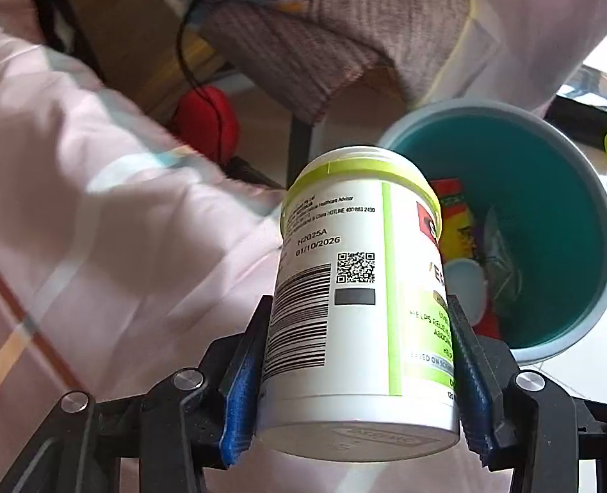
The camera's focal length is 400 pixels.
The distance between the lens and the spot at (84, 92) is 8.5 inches.
Measured point to point, the spot at (412, 319) and the spot at (45, 27) are 23.9 inches apart.
The camera depth at the spot at (33, 202) is 8.2 inches.
In the comparison between the spot at (390, 235) and the spot at (503, 75), the closer to the camera is the spot at (390, 235).
